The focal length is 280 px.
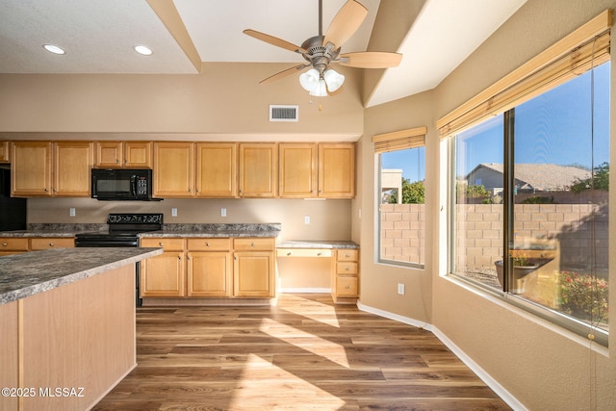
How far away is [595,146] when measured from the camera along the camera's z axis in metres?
1.41

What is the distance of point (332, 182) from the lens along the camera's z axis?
3809 mm

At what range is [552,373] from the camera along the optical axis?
1.51 m

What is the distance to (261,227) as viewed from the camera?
414cm

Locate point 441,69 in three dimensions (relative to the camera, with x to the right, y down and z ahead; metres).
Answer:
(1.17, -1.19, 2.48)

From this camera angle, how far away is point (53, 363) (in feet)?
4.89

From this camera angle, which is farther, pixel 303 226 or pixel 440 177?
pixel 303 226

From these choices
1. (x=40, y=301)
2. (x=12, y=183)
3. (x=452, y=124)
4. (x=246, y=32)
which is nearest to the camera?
(x=40, y=301)

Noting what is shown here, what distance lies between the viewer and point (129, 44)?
8.99ft

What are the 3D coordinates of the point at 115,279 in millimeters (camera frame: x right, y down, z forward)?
(-1340, 517, 1979)

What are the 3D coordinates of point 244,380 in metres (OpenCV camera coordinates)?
(-0.46, 1.27, 2.06)

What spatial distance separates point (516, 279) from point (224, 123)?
10.7ft

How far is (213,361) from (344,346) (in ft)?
3.68

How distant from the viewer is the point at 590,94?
1.43 meters

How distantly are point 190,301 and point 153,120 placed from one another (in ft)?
7.54

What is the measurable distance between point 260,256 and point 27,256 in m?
2.19

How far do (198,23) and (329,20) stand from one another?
1.33 meters

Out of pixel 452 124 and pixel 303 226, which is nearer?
pixel 452 124

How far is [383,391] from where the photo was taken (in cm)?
195

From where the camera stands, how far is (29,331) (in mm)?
1342

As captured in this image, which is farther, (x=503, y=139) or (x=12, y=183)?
(x=12, y=183)

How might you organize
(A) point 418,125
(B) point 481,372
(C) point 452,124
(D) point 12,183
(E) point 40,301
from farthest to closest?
1. (D) point 12,183
2. (A) point 418,125
3. (C) point 452,124
4. (B) point 481,372
5. (E) point 40,301

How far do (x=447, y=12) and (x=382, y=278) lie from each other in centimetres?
256
